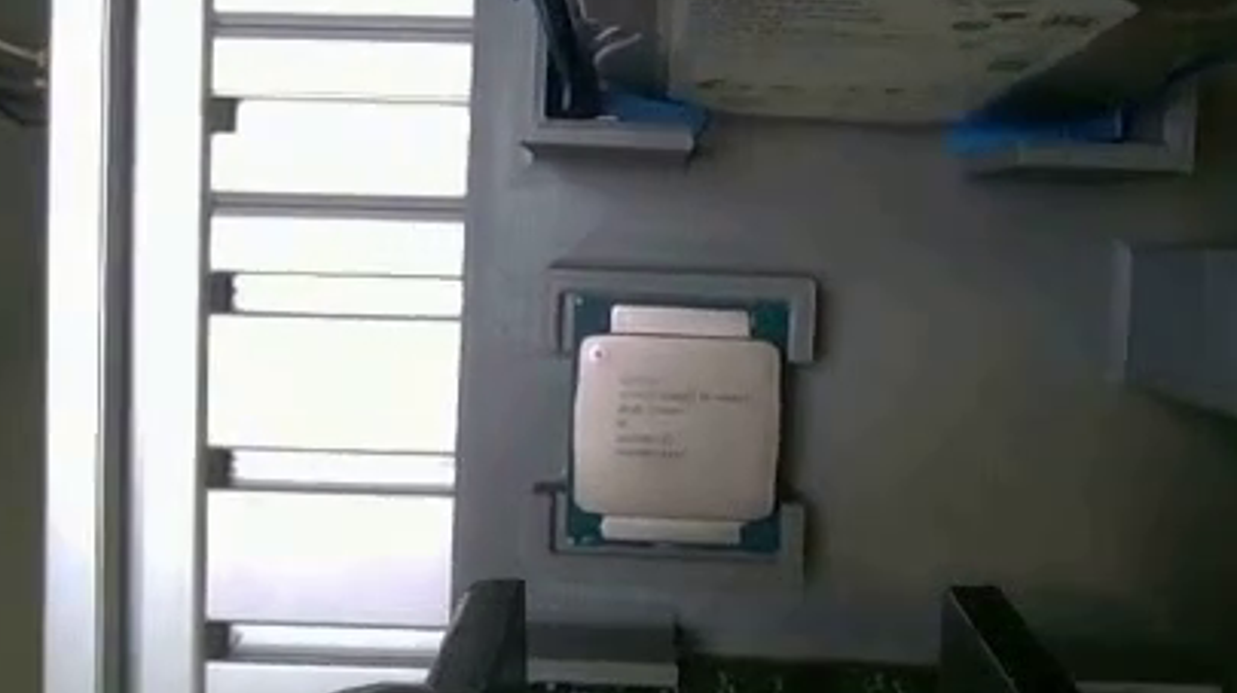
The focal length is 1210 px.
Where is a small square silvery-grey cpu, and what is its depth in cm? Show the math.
Pixel: (673, 413)
Endpoints: (574, 433), (778, 440)
Apparent size = √((778 − 574)² + (440 − 433)²) = 204 px
Actual size ≈ 4.2 cm
Distance from the camera = focal length × actual size ÷ apparent size = 1210 × 4.2 ÷ 204 = 24.9 cm
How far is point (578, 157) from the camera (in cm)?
26.0
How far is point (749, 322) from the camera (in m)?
0.251
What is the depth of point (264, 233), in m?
0.270
